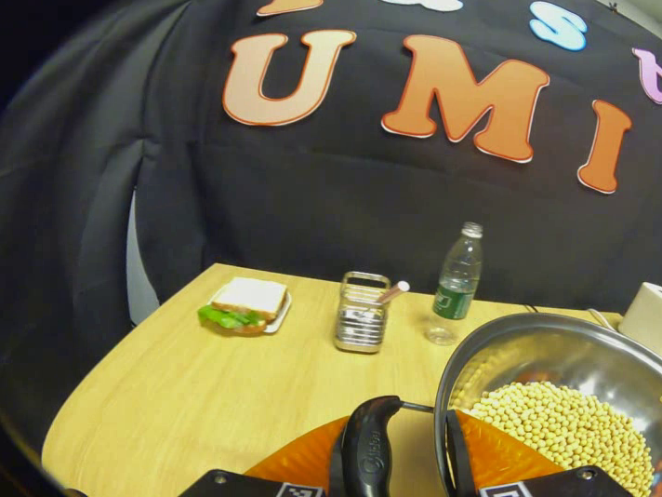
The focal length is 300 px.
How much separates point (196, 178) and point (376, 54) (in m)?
0.568

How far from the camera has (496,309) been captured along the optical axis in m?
0.595

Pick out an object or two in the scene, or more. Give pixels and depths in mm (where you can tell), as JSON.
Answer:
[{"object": "steel pot", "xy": [604, 369], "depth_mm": 173}, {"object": "metal holder", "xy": [361, 313], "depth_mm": 432}, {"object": "sandwich plate", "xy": [246, 304], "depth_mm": 447}, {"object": "black side handle", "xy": [372, 462], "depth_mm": 82}, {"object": "water bottle", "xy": [458, 285]}, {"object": "wooden table", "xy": [176, 396], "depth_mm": 298}]

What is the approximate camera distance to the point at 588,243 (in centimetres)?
58.9

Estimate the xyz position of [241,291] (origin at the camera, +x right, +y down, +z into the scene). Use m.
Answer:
(-0.156, 0.080, 0.490)

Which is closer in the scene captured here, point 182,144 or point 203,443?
point 203,443

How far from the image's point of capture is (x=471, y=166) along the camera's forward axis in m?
0.598

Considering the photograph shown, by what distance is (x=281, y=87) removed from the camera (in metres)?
0.606

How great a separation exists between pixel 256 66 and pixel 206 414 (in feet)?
2.570

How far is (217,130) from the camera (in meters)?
0.678

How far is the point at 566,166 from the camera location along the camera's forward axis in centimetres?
53.6

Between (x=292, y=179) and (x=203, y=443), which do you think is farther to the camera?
(x=292, y=179)

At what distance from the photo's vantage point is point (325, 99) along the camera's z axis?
602 millimetres

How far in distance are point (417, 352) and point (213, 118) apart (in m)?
0.766

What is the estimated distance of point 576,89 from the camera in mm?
445

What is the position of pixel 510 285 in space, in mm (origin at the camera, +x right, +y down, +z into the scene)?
(482, 109, 691)

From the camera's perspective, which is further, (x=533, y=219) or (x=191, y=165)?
(x=191, y=165)

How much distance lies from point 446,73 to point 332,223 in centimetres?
48.8
